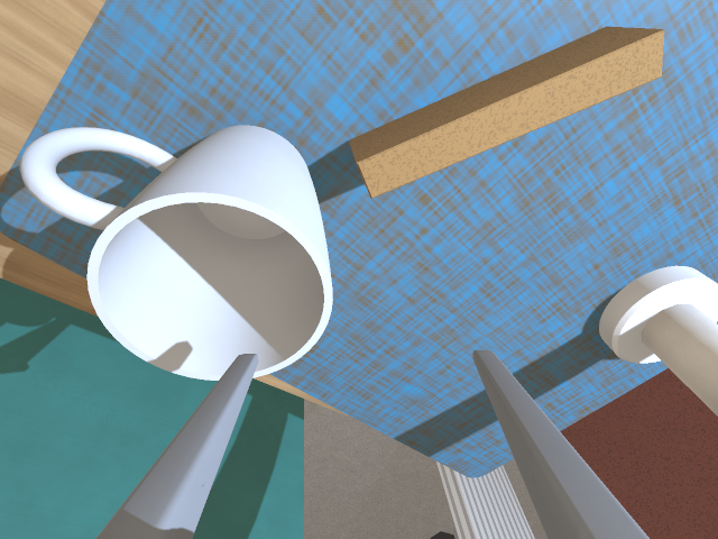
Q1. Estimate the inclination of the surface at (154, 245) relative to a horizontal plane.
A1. 87°

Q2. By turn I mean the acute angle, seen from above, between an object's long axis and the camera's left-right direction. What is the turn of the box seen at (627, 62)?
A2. 22°

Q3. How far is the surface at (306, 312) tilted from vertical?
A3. 1°

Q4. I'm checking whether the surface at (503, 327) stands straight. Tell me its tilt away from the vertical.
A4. 90°

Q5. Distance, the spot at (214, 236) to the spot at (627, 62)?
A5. 22.8 centimetres

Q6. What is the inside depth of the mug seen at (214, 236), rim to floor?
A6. 10.6 centimetres

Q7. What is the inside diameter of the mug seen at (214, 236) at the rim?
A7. 7.7 centimetres

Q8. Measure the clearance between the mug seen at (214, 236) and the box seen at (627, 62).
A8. 2.4 centimetres

